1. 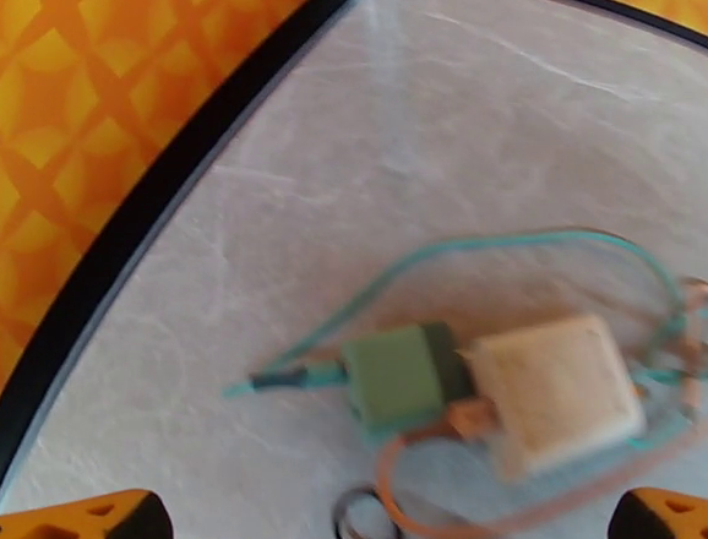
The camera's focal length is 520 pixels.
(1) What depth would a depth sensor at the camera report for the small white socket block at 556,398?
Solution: About 0.175 meters.
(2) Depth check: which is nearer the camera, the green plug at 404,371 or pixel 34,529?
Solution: Pixel 34,529.
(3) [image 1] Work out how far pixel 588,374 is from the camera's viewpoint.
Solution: About 0.179 meters.
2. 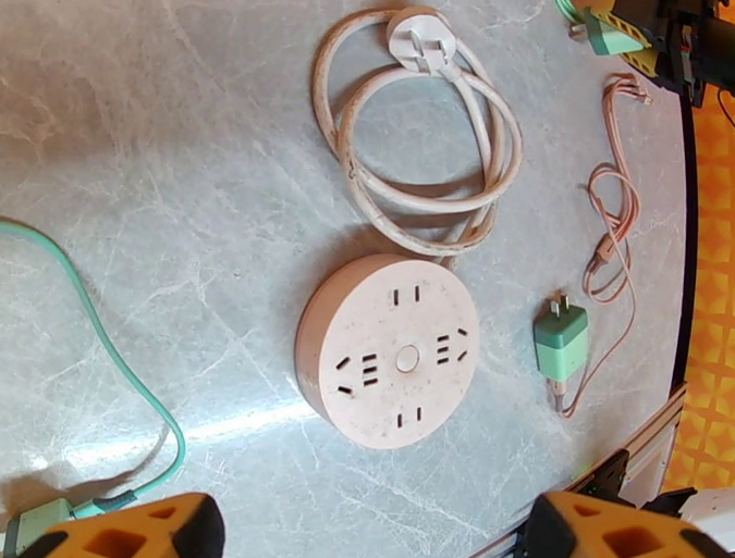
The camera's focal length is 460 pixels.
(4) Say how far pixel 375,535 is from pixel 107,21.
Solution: About 0.340 meters.
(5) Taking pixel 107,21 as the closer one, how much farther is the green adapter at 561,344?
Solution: About 0.148 meters.
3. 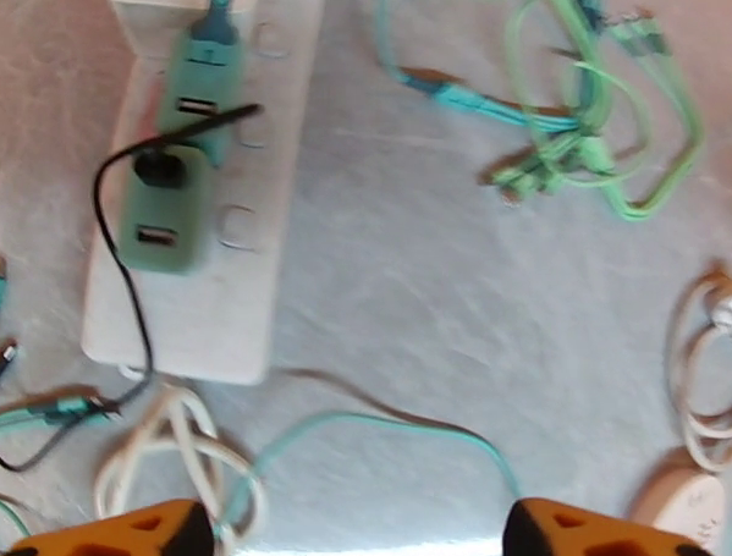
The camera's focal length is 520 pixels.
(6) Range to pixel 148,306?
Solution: About 0.188 meters.
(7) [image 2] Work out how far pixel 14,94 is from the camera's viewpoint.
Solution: About 0.139 meters.
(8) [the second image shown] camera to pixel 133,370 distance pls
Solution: About 0.188 meters.
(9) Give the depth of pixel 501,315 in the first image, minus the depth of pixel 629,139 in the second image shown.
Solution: -0.143 meters.
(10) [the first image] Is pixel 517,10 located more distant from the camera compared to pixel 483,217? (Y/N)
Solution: Y.
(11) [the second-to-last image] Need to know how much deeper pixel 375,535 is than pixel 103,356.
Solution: About 0.096 meters.
